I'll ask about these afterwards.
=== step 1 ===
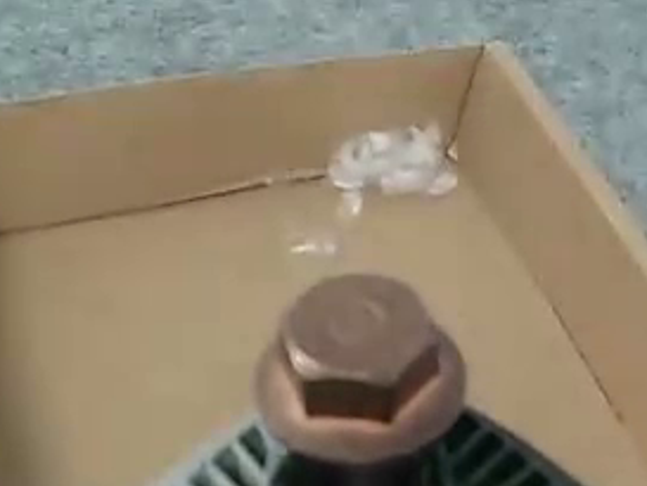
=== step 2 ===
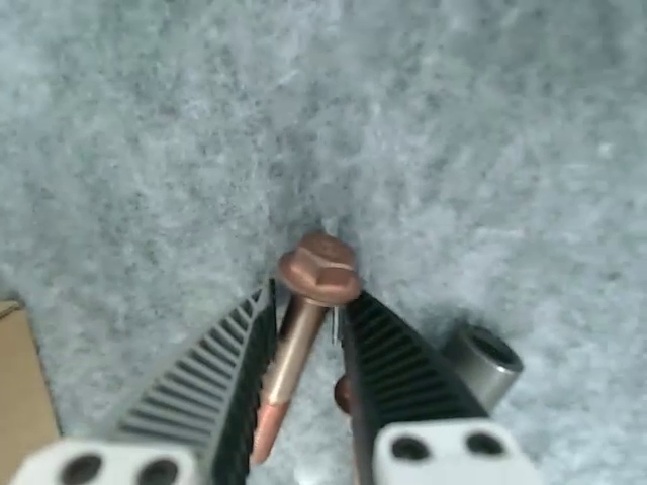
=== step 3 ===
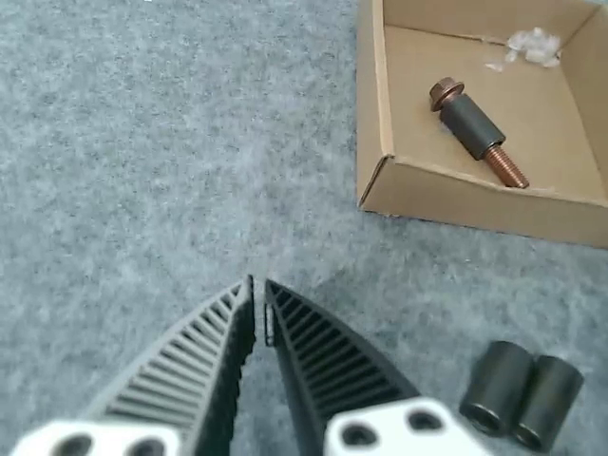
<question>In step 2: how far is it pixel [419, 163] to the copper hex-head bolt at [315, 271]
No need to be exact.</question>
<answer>About 3 cm, straight-line.</answer>
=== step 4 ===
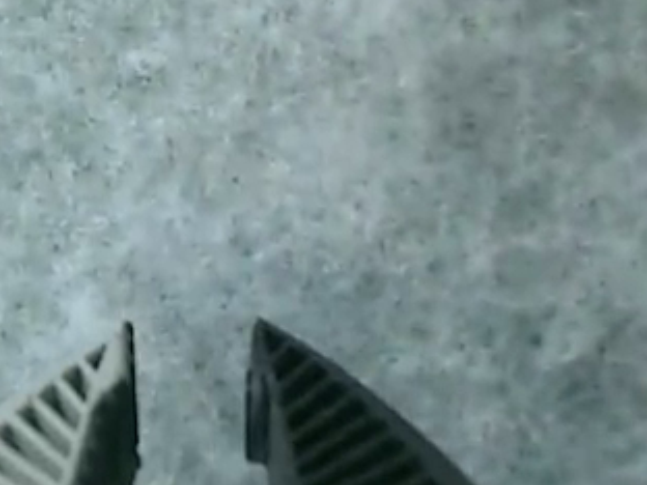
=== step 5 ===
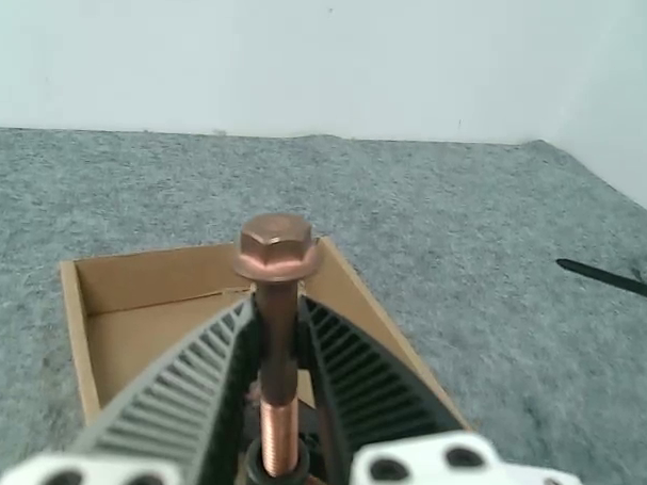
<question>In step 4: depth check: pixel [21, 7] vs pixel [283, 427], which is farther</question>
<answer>Pixel [21, 7] is the more distant one.</answer>
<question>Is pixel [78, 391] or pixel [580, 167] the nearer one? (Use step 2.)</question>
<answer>Pixel [580, 167], it seems.</answer>
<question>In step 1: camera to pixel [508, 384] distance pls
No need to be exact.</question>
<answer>About 32 cm from the camera.</answer>
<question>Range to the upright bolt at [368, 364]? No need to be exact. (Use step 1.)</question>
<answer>11 cm, roughly.</answer>
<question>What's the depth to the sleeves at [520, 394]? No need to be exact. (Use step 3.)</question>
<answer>It's about 16 cm away.</answer>
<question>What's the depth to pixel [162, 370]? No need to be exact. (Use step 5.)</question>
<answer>That's 10 cm.</answer>
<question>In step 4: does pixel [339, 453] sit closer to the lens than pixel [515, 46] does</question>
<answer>Yep</answer>
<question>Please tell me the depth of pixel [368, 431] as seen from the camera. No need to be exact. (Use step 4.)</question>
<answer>Depth: 11 cm.</answer>
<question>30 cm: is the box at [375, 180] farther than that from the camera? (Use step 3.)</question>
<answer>Nope</answer>
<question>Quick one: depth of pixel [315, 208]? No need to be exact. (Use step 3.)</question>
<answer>It's roughly 21 cm from the lens.</answer>
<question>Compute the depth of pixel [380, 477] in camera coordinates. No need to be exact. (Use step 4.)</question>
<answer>Roughly 10 cm from the viewpoint.</answer>
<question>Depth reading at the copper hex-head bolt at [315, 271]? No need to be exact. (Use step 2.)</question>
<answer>The camera is 10 cm from the copper hex-head bolt at [315, 271].</answer>
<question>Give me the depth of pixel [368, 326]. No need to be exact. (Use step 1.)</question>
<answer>Maybe 11 cm.</answer>
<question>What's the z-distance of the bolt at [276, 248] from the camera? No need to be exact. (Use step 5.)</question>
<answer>11 cm.</answer>
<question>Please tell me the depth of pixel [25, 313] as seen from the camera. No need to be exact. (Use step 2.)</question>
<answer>13 cm from the camera.</answer>
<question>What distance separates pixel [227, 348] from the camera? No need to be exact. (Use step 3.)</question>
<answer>That's 10 cm.</answer>
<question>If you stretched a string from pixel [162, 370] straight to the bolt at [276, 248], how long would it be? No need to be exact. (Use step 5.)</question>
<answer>Approximately 3 cm.</answer>
